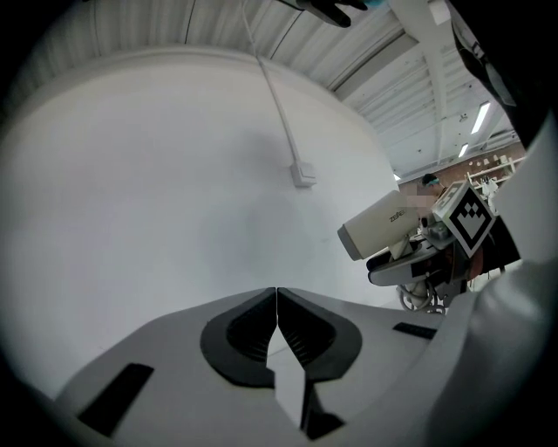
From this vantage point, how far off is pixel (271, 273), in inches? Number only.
13.8
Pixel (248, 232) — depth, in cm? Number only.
34.5
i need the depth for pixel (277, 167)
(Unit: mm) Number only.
432
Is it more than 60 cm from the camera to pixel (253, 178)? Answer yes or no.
no
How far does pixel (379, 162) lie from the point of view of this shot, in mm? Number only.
1101
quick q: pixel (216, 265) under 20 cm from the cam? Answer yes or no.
no
